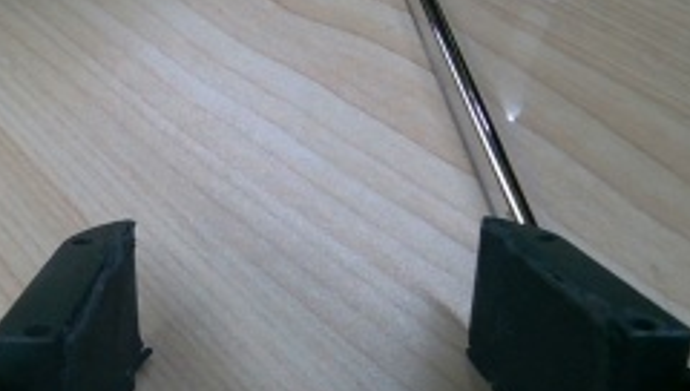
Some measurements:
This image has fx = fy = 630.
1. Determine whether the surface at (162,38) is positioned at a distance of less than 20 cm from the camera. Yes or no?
Yes
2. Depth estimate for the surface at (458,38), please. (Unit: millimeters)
151 mm
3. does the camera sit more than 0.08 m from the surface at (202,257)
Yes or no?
Yes
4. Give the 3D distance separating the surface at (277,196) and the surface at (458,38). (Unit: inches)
2.4 in
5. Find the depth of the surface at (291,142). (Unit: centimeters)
12.9 cm
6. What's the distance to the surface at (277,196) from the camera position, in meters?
0.122 m
